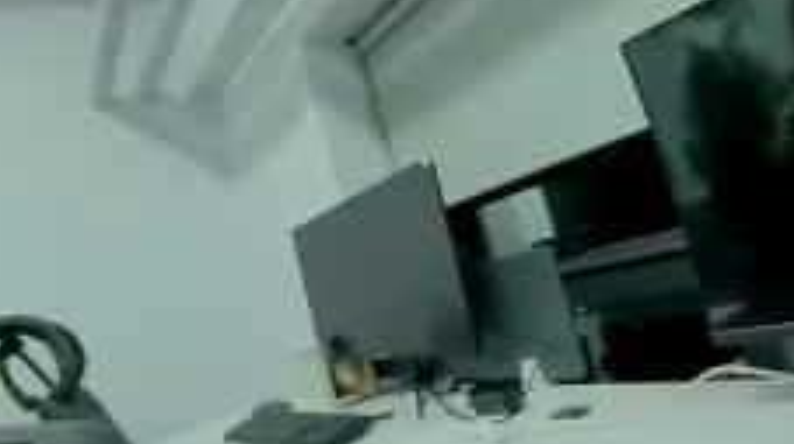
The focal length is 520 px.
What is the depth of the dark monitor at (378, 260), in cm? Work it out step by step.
Physical span ≈ 34.4 cm
Edges: (361, 194), (403, 356)
Span in the image = √((403 - 361)² + (356 - 194)²) = 167 px
Depth = focal length · physical span / span in the image = 520 · 34.4 / 167 = 107.1 cm
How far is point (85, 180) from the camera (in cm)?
177.5
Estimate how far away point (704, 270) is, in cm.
52.6
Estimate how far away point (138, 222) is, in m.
1.848
